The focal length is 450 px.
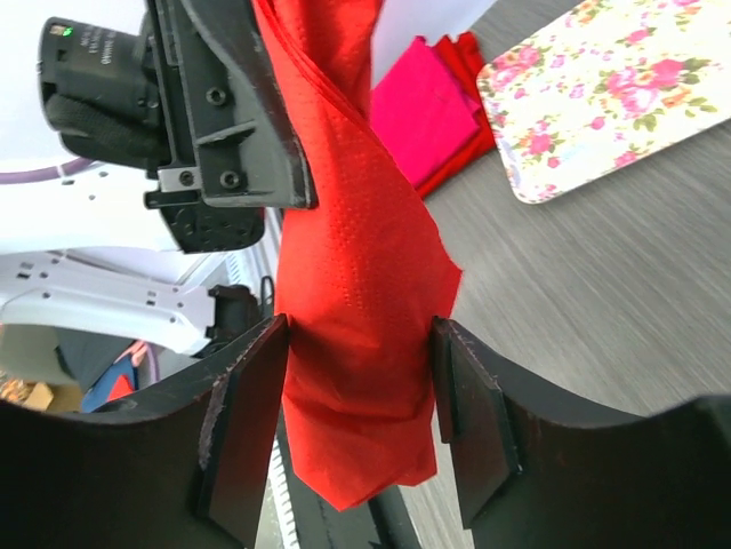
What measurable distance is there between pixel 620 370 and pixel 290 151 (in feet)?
1.157

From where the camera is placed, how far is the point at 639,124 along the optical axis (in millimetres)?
412

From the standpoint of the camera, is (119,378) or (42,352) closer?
(119,378)

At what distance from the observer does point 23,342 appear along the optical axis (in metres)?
1.469

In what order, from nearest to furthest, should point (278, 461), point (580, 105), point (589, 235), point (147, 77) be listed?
1. point (147, 77)
2. point (589, 235)
3. point (580, 105)
4. point (278, 461)

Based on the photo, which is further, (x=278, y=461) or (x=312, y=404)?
(x=278, y=461)

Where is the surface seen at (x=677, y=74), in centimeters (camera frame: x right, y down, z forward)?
(28.4, -18.2, 40.4)

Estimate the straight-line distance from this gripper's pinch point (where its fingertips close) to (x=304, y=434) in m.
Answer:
0.040

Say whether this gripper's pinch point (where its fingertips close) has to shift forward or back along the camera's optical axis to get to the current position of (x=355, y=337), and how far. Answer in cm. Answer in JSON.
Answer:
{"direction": "back", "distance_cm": 2.0}

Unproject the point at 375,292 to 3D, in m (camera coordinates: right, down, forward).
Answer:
(0.002, 0.005, 0.121)

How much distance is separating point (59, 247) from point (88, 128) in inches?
5.14

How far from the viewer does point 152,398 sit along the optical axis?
0.253ft

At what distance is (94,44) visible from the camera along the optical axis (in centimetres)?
21.1

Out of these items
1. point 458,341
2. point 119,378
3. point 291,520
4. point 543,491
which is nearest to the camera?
point 543,491

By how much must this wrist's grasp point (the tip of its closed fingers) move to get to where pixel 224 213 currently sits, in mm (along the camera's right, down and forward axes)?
(-90, -57, 139)

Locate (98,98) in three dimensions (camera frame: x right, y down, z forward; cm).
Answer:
(-13.0, -8.5, 21.4)

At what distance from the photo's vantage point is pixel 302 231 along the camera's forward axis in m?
0.121

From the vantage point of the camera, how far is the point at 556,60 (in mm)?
490

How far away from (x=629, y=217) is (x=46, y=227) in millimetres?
458

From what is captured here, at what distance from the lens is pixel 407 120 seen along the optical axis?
573 mm

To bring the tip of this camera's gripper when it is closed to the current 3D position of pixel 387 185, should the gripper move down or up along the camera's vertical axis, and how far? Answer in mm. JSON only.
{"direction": "up", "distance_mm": 39}

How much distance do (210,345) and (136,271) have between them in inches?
14.77

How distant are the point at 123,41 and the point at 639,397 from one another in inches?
16.29

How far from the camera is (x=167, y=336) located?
46.0 cm

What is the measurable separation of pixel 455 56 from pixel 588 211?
0.279 metres

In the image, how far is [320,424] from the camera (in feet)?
0.478
